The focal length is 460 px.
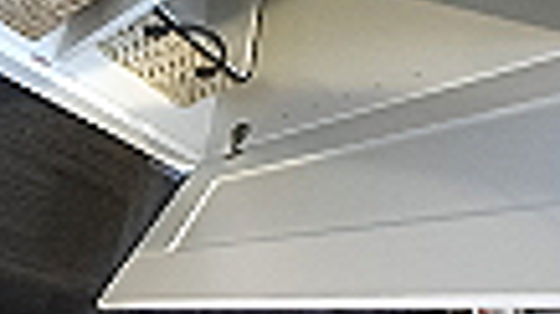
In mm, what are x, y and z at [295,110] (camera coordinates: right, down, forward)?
(29, -94, 943)

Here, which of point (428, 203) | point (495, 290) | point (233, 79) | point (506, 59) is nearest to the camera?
point (495, 290)

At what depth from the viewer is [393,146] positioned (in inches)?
28.10

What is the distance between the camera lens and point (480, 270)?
1.558 feet

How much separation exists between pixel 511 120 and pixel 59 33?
715mm

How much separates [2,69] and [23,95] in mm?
62

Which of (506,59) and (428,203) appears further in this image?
(506,59)

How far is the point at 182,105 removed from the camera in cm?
101.6

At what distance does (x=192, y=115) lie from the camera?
104.9 cm

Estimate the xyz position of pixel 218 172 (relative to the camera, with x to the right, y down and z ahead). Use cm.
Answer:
(-12.9, 3.2, 94.4)

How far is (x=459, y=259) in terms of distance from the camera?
496mm

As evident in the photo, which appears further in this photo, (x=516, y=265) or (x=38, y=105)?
(x=38, y=105)

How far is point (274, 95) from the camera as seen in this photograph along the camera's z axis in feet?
3.29

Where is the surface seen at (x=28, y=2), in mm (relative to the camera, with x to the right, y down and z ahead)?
(-379, -233, 649)

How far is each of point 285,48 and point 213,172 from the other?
33.2 centimetres

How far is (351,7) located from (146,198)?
0.60 m

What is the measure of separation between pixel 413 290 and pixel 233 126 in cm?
63.5

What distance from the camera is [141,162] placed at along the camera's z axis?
99.4cm

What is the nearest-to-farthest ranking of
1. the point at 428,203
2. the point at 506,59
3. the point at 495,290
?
1. the point at 495,290
2. the point at 428,203
3. the point at 506,59

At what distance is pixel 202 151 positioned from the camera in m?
1.05

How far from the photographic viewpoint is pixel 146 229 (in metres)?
0.97

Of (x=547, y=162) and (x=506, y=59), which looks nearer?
(x=547, y=162)

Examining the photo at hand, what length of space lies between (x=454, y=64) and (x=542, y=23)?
126mm
